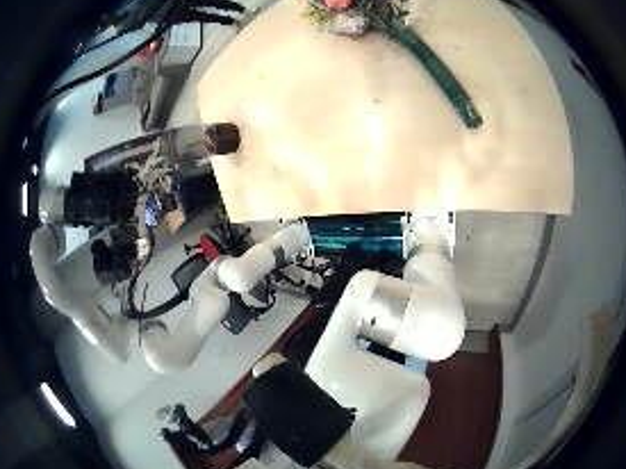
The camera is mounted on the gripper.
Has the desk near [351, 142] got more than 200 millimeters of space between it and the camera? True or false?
True
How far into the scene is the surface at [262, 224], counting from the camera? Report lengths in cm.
190.1 centimeters
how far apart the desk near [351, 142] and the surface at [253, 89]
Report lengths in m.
0.387 meters
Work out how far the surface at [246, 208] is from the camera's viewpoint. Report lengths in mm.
700 millimeters
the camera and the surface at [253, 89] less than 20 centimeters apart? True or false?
False
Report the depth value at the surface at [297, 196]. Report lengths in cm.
52.7 centimeters
